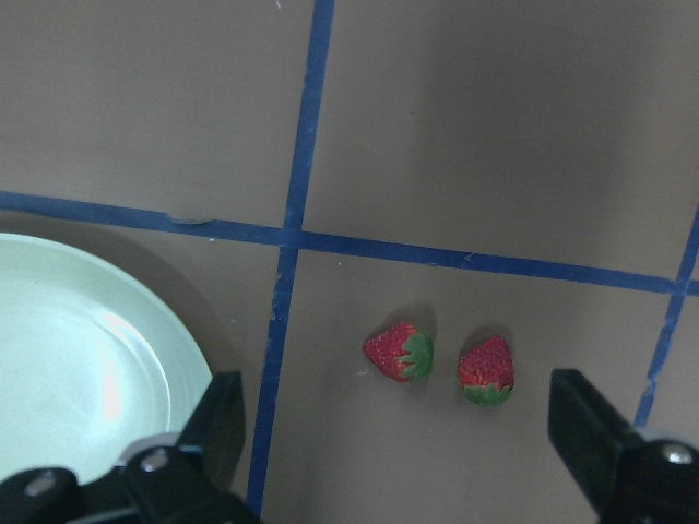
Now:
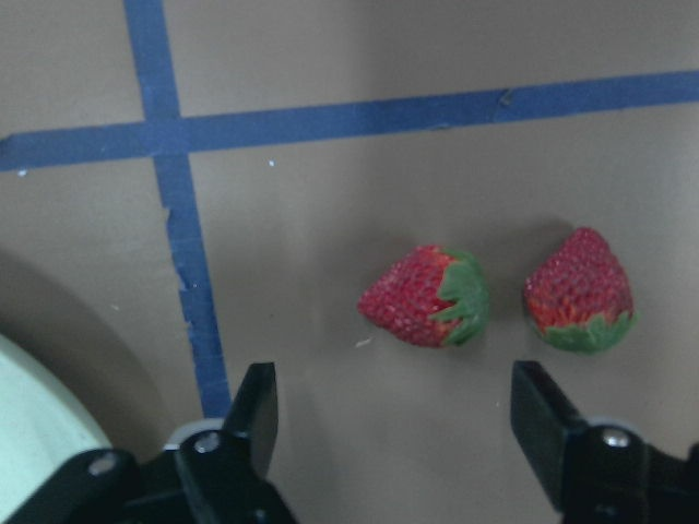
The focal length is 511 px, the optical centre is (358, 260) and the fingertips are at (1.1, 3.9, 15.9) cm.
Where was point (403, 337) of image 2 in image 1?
[381, 367]
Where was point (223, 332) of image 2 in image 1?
[286, 348]
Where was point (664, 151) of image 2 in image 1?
[549, 303]
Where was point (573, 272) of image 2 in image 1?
[485, 358]
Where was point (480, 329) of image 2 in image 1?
[422, 374]
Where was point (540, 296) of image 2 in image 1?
[465, 367]
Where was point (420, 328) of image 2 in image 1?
[389, 363]
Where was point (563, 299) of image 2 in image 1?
[476, 371]
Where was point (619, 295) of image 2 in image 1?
[505, 376]
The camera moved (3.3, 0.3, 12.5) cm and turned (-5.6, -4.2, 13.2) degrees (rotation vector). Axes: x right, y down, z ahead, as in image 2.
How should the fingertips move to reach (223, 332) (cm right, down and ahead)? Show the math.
Same point in image 1: (286, 348)
Lens distortion: small
Corrected for the turn = (286, 348) rotated by (5.6, 4.2, -13.2) degrees = (340, 307)
Parallax in x = 340 - 223 = 117 px
Pixels from centre = 340 - 358 = -18 px
Depth = (focal length · move right - pixels from centre · move ahead) / parallax = (511 · 3.3 - (-18) · 12.5) / 117 = (1686.3 - (-225)) / 117 = 1911.3 / 117 = 16.3 cm
Right of the camera = (x - centre x) · depth / focal length = (223 - 358) · 16.3 / 511 = -4.3 cm
Down from the camera = (y - centre y) · depth / focal length = (332 - 260) · 16.3 / 511 = 2.3 cm
Offset = (right, down, depth) - fingertips = (-4.3, 2.3, 16.3) - (1.1, 3.9, 15.9) = (-5.4, -1.6, 0.4) cm
Would the fingertips close on that exact spot? no
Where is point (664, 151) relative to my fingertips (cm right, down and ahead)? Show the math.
Same point in image 1: (549, 303)
Lens distortion: small
Corrected for the turn = (549, 303) rotated by (5.6, 4.2, -13.2) degrees = (592, 203)
Parallax in x = 592 - 664 = -72 px
Pixels from centre = 592 - 358 = 234 px
Depth = (focal length · move right - pixels from centre · move ahead) / parallax = (511 · 3.3 - 234 · 12.5) / (-72) = (1686.3 - 2925) / (-72) = -1238.7 / (-72) = 17.2 cm
Right of the camera = (x - centre x) · depth / focal length = (664 - 358) · 17.2 / 511 = 10.3 cm
Down from the camera = (y - centre y) · depth / focal length = (151 - 260) · 17.2 / 511 = -3.7 cm
Offset = (right, down, depth) - fingertips = (10.3, -3.7, 17.2) - (1.1, 3.9, 15.9) = (9.2, -7.6, 1.3) cm
Would the fingertips close on that exact spot? no
